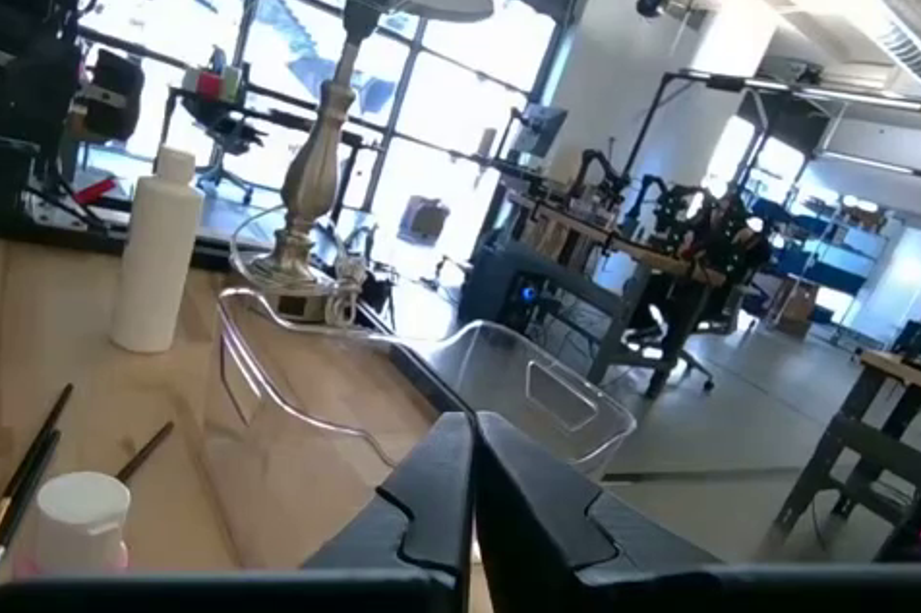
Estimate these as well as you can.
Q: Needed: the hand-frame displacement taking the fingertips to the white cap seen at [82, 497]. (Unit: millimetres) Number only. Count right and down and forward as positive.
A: [-118, 60, 70]
